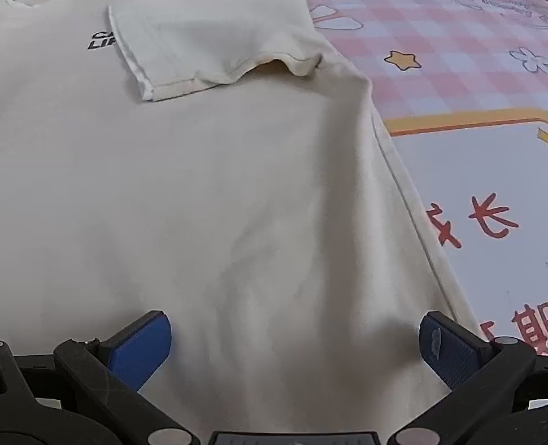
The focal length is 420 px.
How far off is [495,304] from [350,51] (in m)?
0.197

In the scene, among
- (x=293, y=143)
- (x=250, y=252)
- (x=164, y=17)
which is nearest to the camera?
(x=250, y=252)

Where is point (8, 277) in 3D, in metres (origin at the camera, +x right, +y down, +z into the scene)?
(-0.126, 0.026, 0.170)

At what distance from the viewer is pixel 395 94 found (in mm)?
245

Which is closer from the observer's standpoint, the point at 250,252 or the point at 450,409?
the point at 450,409

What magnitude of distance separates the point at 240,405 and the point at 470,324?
95 mm

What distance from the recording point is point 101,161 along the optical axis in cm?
21.2

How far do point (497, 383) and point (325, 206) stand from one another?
0.130 m

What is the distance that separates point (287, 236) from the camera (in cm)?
18.2

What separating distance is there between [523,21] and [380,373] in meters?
0.373

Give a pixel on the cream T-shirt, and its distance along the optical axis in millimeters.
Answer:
[138, 179], 204 millimeters

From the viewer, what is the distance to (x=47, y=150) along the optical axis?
21.9 cm

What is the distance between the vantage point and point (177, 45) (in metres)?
0.270

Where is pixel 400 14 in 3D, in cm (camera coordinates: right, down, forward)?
(10.6, -17.5, 31.4)

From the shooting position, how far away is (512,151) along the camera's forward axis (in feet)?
0.706

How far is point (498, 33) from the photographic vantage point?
1.006 ft

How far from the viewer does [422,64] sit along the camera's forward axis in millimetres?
267

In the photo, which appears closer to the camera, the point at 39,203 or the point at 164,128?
the point at 39,203
